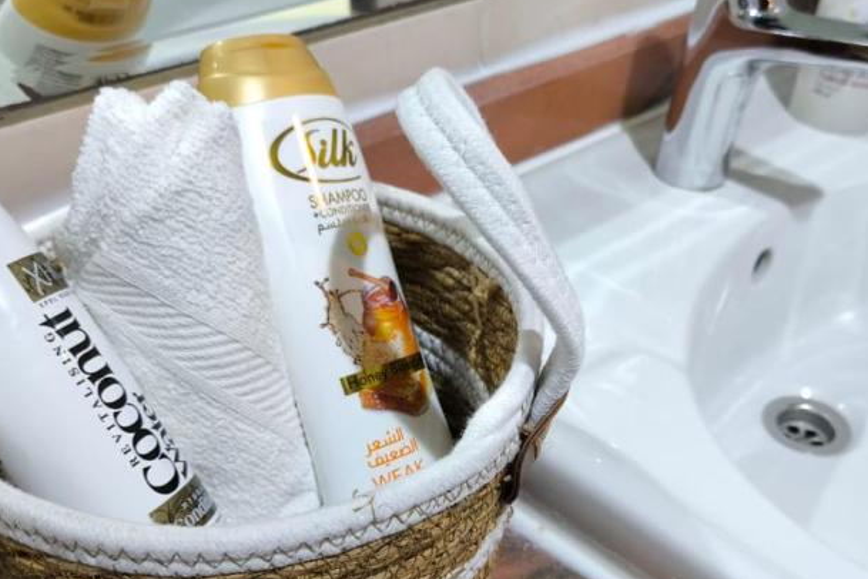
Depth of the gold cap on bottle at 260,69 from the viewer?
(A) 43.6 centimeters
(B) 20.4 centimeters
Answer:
(A) 43.6 centimeters
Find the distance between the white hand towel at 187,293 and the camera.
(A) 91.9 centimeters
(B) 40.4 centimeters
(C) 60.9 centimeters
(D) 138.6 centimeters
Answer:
(B) 40.4 centimeters
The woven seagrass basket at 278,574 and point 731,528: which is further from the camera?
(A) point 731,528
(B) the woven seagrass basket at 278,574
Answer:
(A) point 731,528
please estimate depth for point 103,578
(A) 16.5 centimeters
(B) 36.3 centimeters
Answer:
(B) 36.3 centimeters
